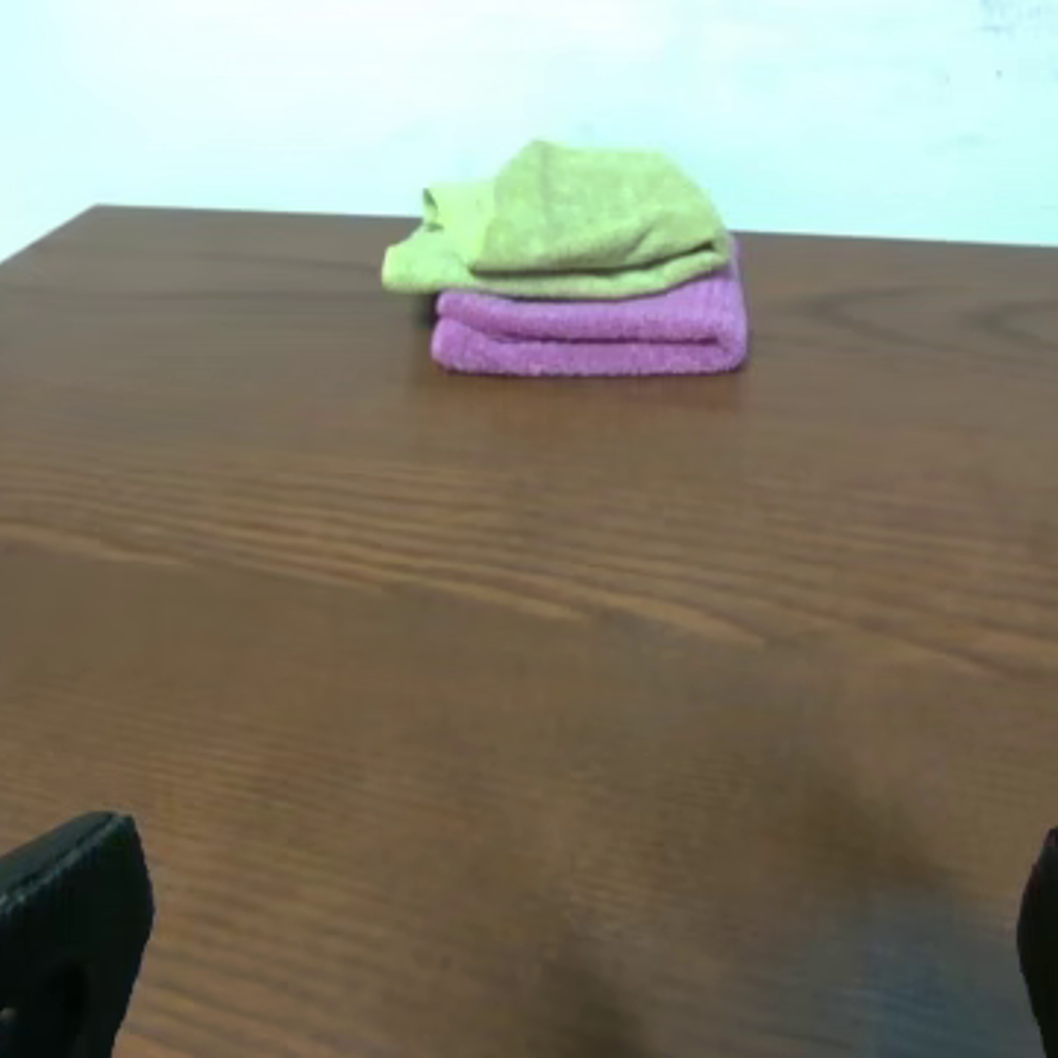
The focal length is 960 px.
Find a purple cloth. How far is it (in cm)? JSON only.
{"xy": [671, 333], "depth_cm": 44.2}
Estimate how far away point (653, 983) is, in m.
0.235
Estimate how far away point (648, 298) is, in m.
0.453
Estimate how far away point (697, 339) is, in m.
0.441
